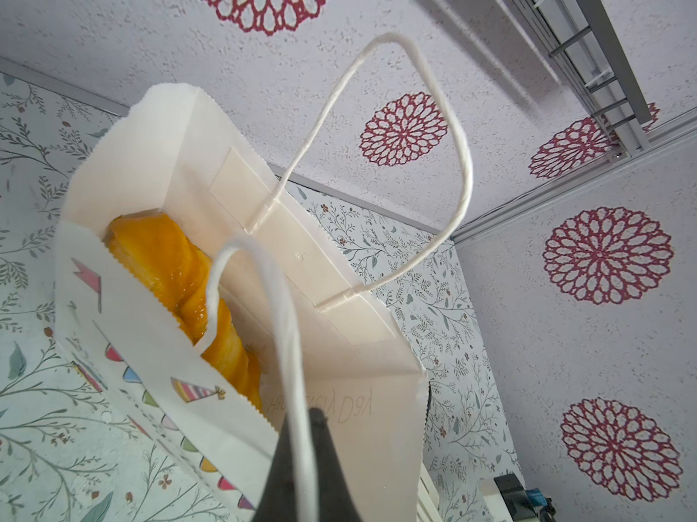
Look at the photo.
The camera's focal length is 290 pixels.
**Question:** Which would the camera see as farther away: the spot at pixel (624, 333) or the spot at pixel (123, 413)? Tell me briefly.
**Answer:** The more distant is the spot at pixel (624, 333).

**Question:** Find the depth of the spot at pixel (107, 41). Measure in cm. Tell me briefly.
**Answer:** That's 32.5 centimetres.

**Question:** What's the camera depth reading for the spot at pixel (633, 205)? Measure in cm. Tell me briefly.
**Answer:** About 73.5 centimetres from the camera.

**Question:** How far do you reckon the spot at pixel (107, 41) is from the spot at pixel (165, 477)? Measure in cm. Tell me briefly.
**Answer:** Looks like 49.0 centimetres.

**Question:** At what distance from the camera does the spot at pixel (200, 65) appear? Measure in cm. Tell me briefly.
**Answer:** Approximately 38.0 centimetres.

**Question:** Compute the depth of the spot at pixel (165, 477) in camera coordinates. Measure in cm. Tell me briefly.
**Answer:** Roughly 28.3 centimetres.

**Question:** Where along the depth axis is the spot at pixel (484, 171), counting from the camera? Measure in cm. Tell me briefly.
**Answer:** Looks like 73.2 centimetres.

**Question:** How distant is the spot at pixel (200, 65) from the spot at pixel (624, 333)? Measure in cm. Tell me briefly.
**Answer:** My estimate is 94.0 centimetres.

